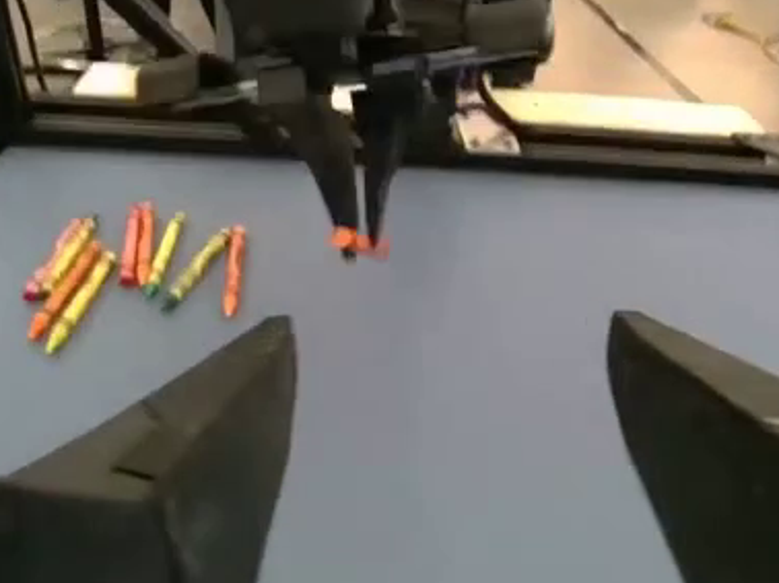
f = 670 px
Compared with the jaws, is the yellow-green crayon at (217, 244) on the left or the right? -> left
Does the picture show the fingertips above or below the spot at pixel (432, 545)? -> above
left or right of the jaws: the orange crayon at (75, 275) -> left
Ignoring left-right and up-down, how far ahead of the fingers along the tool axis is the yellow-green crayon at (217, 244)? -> 340mm
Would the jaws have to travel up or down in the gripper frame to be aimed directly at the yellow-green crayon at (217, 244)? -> down
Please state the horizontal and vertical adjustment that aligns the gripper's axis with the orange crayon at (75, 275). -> left: 211mm and down: 117mm
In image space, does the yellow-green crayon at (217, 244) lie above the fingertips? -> yes
